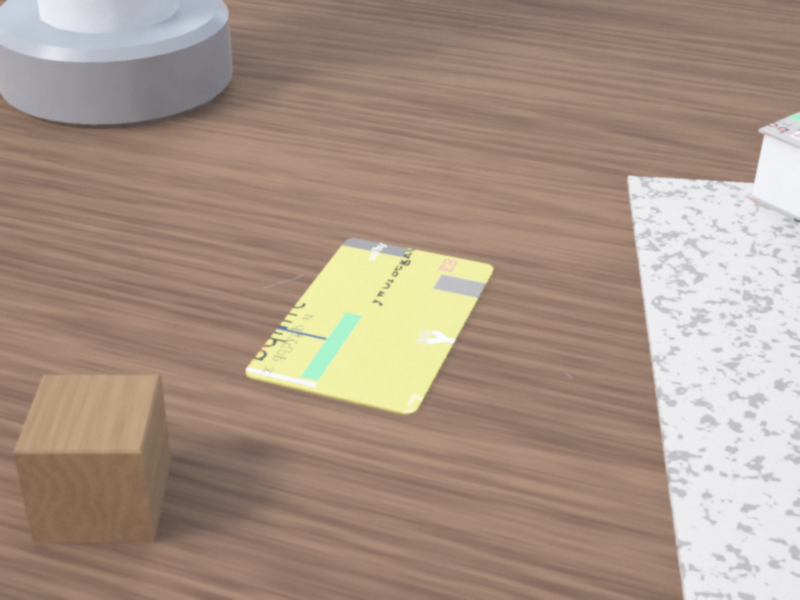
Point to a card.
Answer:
(374,326)

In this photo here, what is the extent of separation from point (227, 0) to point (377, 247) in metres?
0.264

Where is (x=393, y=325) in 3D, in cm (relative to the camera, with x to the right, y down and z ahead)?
(-0.2, 0.8, 37.4)

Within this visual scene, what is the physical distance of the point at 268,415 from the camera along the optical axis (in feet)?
1.106

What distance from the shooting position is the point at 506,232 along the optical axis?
0.425m

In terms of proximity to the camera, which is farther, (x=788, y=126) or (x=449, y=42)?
(x=449, y=42)

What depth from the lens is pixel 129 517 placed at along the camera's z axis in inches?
11.41

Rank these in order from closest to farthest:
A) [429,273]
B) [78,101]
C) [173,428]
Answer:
[173,428] < [429,273] < [78,101]

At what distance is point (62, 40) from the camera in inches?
18.84

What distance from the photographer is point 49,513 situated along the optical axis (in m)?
0.289

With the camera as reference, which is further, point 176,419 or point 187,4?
point 187,4

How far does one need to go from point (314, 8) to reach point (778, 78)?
0.770 feet

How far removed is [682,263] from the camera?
0.405 metres

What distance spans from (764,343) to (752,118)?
17.5 cm

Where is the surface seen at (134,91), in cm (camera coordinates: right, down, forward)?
(-10.8, -8.5, 48.1)

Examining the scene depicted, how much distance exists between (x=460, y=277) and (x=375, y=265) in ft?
0.097

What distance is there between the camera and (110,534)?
0.961 feet

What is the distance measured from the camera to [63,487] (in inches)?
11.18
